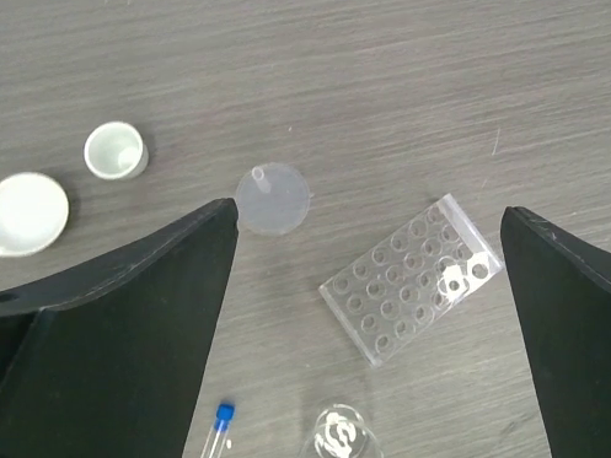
fingertips to the shallow white dish seen at x=25, y=209 along approach axis (inches) = 5
fingertip-to-blue-capped test tube lateral offset (inches) = left by 5
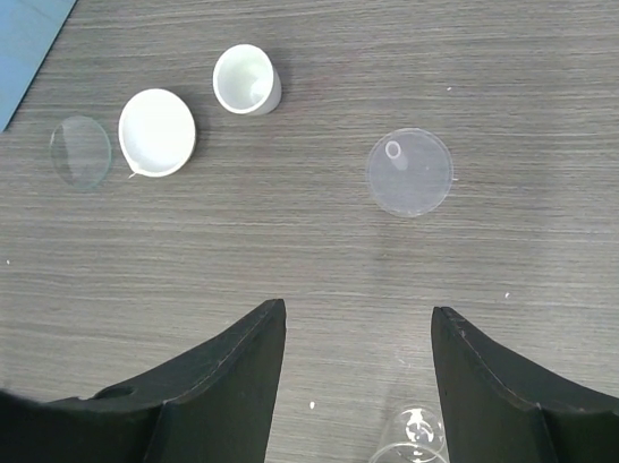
fingertips to the small white cup seen at x=247, y=86 along approach axis (inches) = 9
fingertip-to-small white cup seen at x=247, y=86 lateral offset (inches) = left by 3
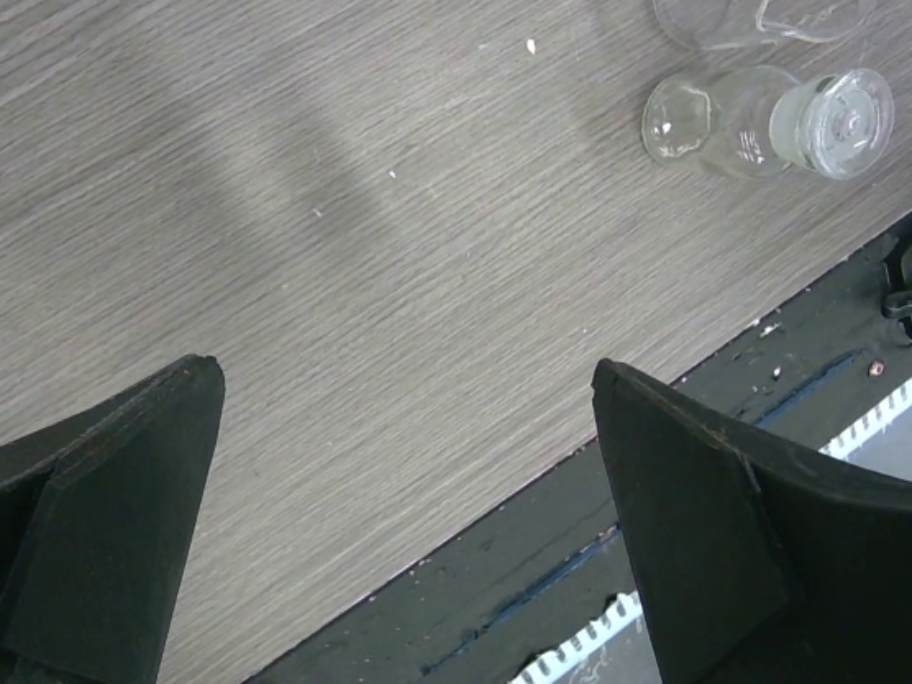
fingertips to the bottle along approach axis (inches) = 5
fingertip-to-bottle lateral offset (inches) = right by 5
